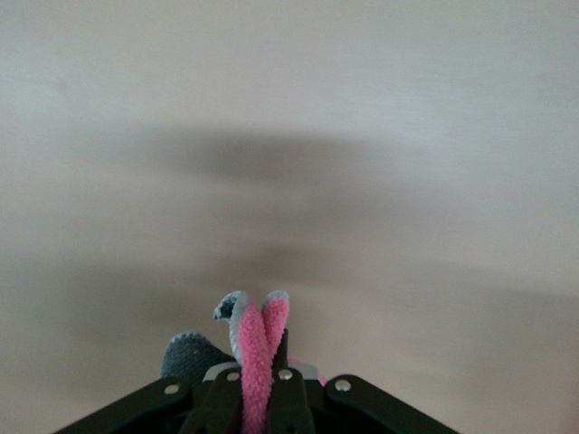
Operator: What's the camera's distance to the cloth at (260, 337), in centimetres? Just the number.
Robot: 12.8
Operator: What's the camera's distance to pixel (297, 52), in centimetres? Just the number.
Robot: 24.4
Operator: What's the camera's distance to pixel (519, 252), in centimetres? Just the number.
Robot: 25.4
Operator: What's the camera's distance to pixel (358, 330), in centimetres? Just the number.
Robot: 28.2
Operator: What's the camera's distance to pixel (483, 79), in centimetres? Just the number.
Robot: 23.4
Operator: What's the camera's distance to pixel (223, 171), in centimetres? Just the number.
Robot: 26.8
